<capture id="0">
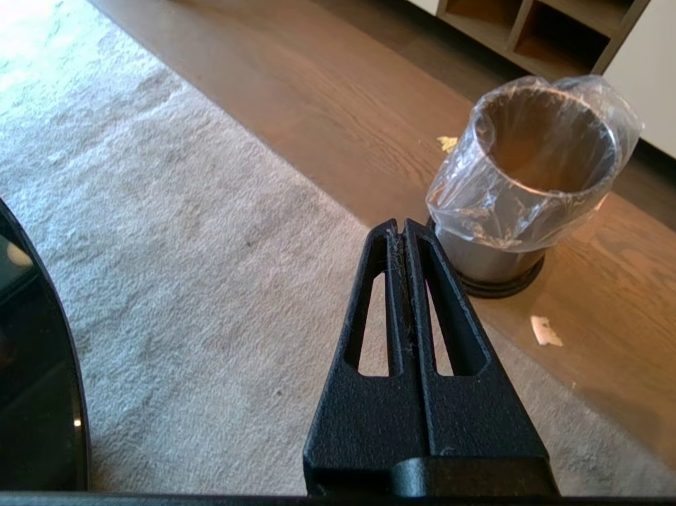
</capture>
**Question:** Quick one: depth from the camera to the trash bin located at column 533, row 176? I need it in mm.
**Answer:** 744 mm

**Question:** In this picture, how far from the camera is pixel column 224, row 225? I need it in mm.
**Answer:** 896 mm

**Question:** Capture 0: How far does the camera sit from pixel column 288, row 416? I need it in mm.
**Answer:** 731 mm

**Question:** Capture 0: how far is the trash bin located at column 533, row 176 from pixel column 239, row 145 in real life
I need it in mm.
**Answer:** 591 mm

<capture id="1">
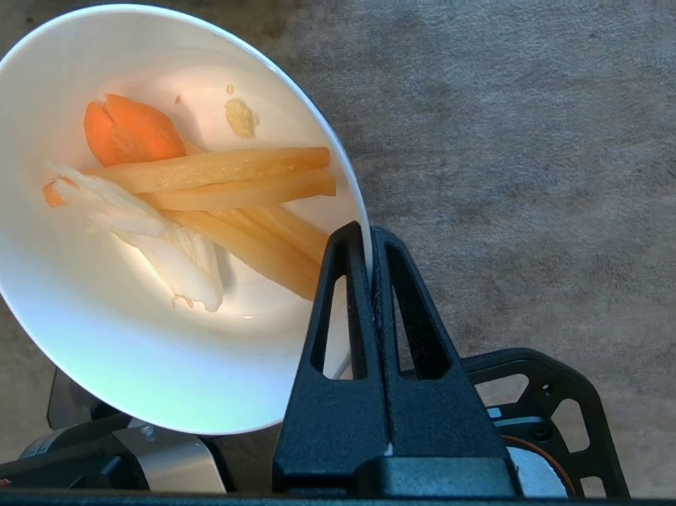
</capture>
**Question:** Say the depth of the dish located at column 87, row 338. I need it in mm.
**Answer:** 145 mm

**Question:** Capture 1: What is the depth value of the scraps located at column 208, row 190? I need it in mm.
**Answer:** 136 mm

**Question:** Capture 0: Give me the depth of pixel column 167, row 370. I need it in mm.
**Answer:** 765 mm

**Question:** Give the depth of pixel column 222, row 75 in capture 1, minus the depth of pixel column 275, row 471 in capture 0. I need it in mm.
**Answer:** -562 mm

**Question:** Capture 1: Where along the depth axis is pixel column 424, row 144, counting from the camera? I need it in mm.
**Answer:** 723 mm

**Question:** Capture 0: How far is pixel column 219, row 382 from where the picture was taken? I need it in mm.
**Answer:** 756 mm

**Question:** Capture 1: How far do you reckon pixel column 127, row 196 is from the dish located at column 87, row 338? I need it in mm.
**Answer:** 49 mm

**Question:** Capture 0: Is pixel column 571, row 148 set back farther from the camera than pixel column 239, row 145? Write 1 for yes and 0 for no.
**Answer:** 0

